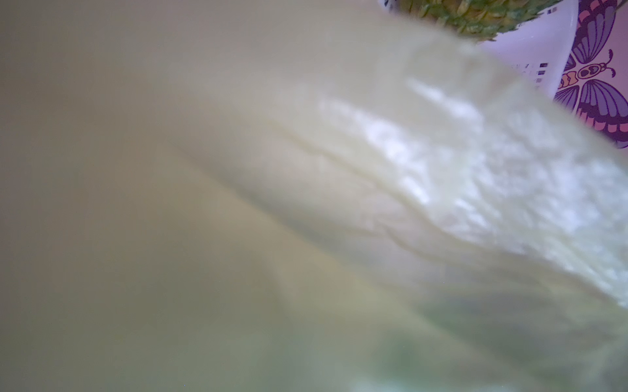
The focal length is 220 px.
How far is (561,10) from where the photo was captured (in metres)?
0.272

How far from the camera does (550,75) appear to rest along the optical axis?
0.919 feet

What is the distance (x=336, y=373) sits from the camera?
0.553ft

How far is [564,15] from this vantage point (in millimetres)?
273

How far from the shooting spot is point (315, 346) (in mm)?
70

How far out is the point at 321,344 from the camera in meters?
0.167

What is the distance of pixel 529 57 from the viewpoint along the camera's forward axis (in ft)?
0.983
